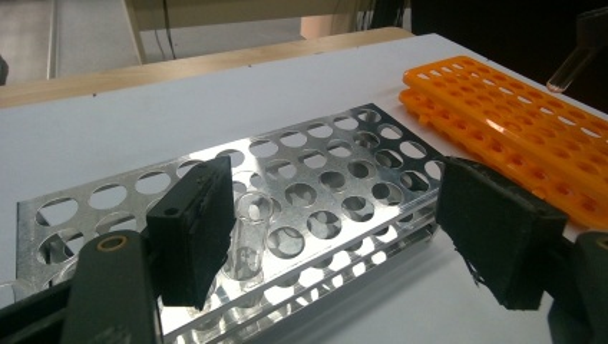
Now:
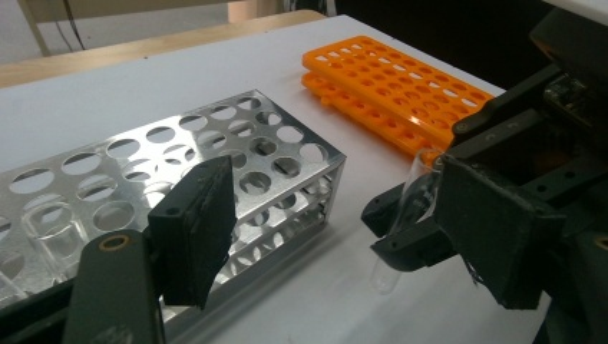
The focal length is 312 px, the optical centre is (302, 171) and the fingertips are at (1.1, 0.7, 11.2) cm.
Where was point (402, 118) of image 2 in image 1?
[513, 143]
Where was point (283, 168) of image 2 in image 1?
[408, 182]
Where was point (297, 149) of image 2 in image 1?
[422, 165]
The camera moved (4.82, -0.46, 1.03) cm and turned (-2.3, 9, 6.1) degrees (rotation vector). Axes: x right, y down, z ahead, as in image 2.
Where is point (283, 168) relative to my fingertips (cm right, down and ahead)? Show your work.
In image 1: (408, 182)
Lens distortion: small
Corrected for the turn = (408, 182) rotated by (2.3, -9, -6.1) degrees = (356, 161)
Shift in x = 356 - 283 = 73 px
Pixels from centre = 356 - 302 = 54 px
Depth = (focal length * move right - pixels from centre * move ahead) / shift = (312 * 4.82 - 54 * 1.03) / 73 = (1503.84 - 55.62) / 73 = 1448.22 / 73 = 19.8 cm
Right of the camera = (x - centre x) * depth / focal length = (283 - 302) * 19.8 / 312 = -1.2 cm
Down from the camera = (y - centre y) * depth / focal length = (168 - 171) * 19.8 / 312 = -0.2 cm
Offset = (right, down, depth) - fingertips = (-1.2, -0.2, 19.8) - (1.1, 0.7, 11.2) = (-2.3, -0.9, 8.6) cm
Between the fingers? no
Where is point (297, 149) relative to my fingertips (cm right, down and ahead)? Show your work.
In image 1: (422, 165)
Lens distortion: small
Corrected for the turn = (422, 165) rotated by (2.3, -9, -6.1) degrees = (367, 143)
Shift in x = 367 - 297 = 70 px
Pixels from centre = 367 - 302 = 65 px
Depth = (focal length * move right - pixels from centre * move ahead) / shift = (312 * 4.82 - 65 * 1.03) / 70 = (1503.84 - 66.95) / 70 = 1436.89 / 70 = 20.5 cm
Right of the camera = (x - centre x) * depth / focal length = (297 - 302) * 20.5 / 312 = -0.3 cm
Down from the camera = (y - centre y) * depth / focal length = (149 - 171) * 20.5 / 312 = -1.4 cm
Offset = (right, down, depth) - fingertips = (-0.3, -1.4, 20.5) - (1.1, 0.7, 11.2) = (-1.4, -2.1, 9.3) cm
Between the fingers? no
